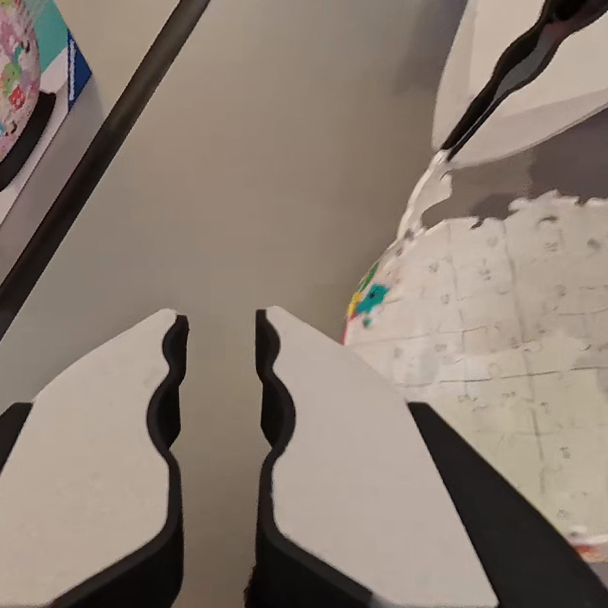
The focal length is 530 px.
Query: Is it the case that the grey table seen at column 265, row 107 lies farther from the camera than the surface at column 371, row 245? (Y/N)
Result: Y
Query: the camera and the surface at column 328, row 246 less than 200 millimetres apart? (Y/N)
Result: N
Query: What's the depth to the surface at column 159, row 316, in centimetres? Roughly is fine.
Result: 12 centimetres
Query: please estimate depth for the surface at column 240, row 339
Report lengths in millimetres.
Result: 291 millimetres
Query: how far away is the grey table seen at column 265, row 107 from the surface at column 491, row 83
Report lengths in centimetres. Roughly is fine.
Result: 20 centimetres
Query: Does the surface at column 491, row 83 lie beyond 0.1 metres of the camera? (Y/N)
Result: Y
